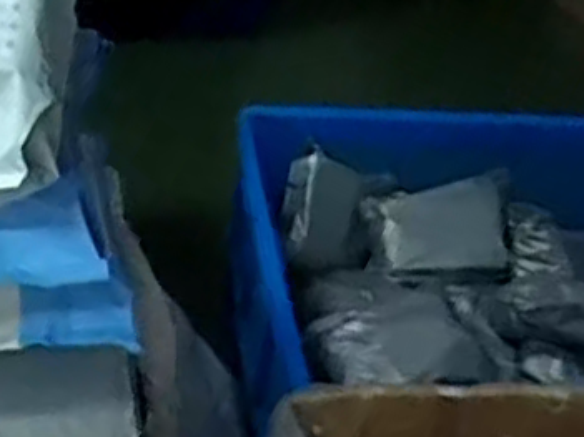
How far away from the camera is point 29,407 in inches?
18.82

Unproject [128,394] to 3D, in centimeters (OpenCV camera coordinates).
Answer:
(-8.2, 8.9, 49.4)

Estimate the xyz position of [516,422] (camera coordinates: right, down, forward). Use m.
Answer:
(0.187, 0.172, 0.853)

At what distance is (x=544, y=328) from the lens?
1.151 metres

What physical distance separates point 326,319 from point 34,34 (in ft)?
2.464

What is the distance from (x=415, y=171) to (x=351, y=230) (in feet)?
0.376

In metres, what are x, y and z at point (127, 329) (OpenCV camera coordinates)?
(-0.092, 0.062, 0.549)

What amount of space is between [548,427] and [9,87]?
1.958 feet

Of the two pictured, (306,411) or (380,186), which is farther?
(380,186)

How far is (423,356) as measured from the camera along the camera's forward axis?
3.519ft

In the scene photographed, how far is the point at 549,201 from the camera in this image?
134.1 cm

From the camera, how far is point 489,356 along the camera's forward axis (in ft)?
3.763

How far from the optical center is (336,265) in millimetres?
1242

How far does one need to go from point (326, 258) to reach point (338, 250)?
0.065ft

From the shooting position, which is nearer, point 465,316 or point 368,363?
point 368,363

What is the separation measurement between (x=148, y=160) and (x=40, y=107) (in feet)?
3.302

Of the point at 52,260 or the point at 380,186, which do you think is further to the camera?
the point at 380,186

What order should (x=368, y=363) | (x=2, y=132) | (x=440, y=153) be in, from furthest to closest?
1. (x=440, y=153)
2. (x=368, y=363)
3. (x=2, y=132)

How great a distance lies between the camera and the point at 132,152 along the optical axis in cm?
143.2

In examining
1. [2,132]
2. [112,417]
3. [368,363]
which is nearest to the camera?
[2,132]

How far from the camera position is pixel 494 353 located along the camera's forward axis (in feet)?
3.813

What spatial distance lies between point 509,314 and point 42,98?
829mm

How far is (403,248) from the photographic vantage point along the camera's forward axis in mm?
1275
